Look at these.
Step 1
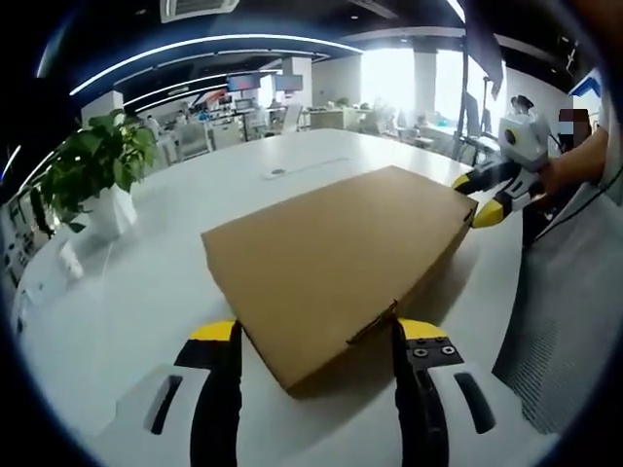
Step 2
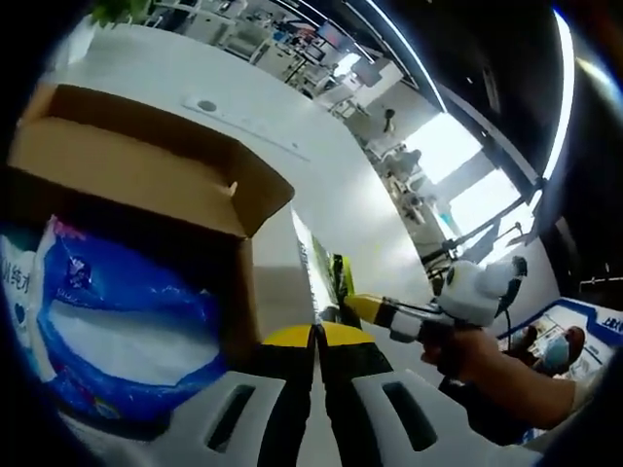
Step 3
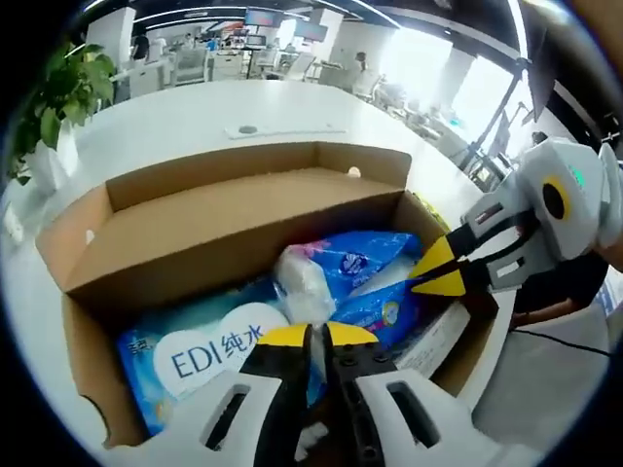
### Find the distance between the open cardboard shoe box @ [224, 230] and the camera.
~0.110m

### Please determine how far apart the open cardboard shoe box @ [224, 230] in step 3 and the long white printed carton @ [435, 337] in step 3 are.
~0.164m

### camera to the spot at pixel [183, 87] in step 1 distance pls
~4.064m

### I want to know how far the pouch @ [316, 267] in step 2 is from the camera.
~0.219m

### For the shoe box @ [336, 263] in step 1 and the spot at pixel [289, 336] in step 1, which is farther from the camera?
The shoe box @ [336, 263] in step 1

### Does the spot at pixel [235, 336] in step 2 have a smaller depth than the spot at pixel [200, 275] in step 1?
Yes

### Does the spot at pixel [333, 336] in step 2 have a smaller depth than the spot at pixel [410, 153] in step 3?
Yes

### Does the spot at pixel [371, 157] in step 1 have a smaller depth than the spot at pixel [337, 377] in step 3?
No

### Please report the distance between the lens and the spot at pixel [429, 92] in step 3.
~3.415m

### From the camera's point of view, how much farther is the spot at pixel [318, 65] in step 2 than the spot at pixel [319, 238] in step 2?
~2.097m

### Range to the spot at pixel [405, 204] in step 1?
~0.196m

